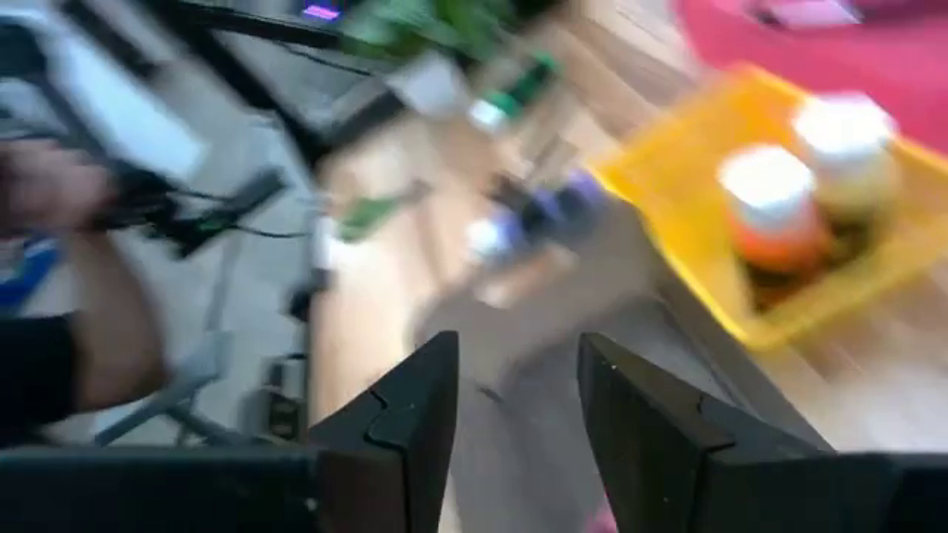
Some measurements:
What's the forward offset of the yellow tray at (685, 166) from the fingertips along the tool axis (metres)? Roughly 0.226 m.
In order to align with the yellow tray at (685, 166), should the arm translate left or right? That's right.
